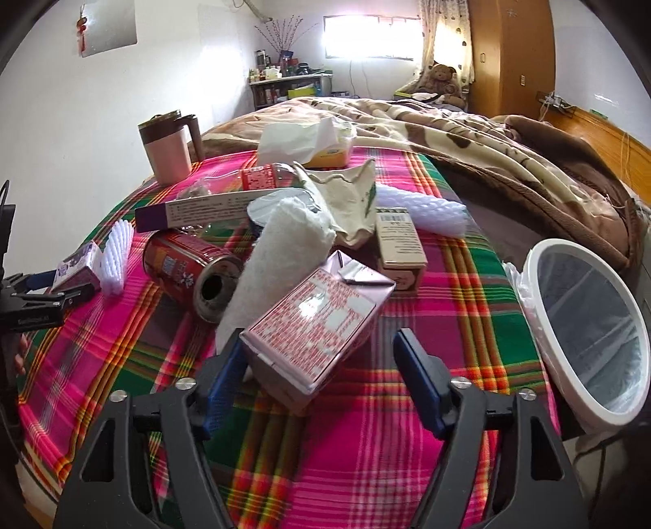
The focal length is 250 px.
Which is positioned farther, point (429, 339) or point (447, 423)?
point (429, 339)

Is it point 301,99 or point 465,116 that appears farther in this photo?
point 301,99

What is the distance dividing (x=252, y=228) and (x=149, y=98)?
1.54 metres

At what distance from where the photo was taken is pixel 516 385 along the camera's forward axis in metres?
0.11

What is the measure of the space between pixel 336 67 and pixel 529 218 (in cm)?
251.0

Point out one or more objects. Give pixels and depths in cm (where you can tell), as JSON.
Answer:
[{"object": "curtain", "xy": [441, 41]}, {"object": "plaid cloth", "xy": [366, 447], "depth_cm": 10.1}]

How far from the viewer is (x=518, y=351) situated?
0.13 m

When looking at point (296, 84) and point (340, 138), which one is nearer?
point (340, 138)

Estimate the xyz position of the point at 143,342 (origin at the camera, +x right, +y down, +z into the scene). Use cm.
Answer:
(-13.7, 5.6, 15.5)

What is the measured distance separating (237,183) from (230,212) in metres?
0.06

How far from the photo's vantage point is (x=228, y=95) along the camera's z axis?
1.62m

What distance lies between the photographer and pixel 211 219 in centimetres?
17.7

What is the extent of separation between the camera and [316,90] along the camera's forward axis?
6.077ft

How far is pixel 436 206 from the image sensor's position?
20.5 cm

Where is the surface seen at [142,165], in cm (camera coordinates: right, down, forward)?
(-100.0, -59.8, 107.0)

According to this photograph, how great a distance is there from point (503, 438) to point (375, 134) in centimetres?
77.6

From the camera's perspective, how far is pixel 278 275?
0.13m

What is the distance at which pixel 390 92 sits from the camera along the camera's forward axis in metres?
2.00
